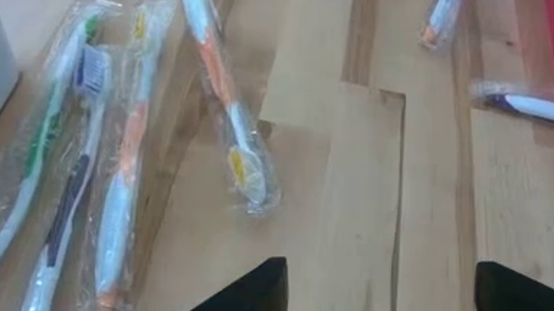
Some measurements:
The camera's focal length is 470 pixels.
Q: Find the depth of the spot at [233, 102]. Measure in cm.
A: About 27.3cm
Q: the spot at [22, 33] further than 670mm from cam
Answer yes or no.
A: No
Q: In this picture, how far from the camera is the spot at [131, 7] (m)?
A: About 0.317m
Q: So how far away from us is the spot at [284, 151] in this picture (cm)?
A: About 26.5cm
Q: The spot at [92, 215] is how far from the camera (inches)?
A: About 9.1in
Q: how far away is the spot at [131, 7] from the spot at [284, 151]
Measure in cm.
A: About 14.1cm
